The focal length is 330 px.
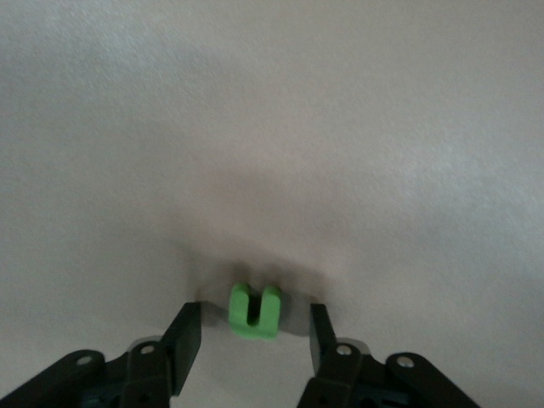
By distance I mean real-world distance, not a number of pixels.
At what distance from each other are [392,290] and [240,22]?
0.134 meters

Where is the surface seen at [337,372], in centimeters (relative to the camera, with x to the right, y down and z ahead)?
(1.9, 5.0, 9.9)

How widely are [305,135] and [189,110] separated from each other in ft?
0.161

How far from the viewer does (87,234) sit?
148 mm

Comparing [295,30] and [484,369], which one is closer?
[295,30]

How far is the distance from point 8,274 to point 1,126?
2.66 inches

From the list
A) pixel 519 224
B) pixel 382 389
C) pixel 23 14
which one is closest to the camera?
pixel 382 389

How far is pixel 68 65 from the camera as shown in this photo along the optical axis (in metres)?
0.132

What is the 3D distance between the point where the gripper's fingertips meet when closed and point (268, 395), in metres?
0.035

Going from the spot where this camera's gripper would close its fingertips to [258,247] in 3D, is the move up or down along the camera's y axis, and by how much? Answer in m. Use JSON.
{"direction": "up", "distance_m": 0.044}

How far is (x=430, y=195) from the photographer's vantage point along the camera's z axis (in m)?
0.145

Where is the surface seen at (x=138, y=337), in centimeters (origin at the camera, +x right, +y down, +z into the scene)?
(-6.7, 6.4, 16.1)

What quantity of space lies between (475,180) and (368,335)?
0.087 metres

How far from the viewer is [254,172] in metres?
0.142

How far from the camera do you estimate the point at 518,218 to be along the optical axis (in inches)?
5.81

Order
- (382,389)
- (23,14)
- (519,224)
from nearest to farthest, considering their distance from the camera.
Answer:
1. (382,389)
2. (23,14)
3. (519,224)

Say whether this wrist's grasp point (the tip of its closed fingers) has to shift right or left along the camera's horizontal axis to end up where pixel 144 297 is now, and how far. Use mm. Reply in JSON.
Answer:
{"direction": "left", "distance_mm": 52}

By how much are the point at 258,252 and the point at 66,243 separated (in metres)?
0.088

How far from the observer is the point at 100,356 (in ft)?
0.358

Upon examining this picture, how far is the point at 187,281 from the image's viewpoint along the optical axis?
0.154m

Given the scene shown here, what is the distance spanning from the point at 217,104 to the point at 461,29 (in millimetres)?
102

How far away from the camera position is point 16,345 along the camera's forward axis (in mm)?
161

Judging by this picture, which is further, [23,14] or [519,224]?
[519,224]

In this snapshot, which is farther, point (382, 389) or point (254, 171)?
point (254, 171)

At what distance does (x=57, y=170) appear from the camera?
0.142 metres

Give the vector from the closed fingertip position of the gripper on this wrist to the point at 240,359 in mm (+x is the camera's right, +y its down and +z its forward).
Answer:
(-6, 13, -1)

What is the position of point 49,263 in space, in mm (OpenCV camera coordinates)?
(-104, 26, 151)
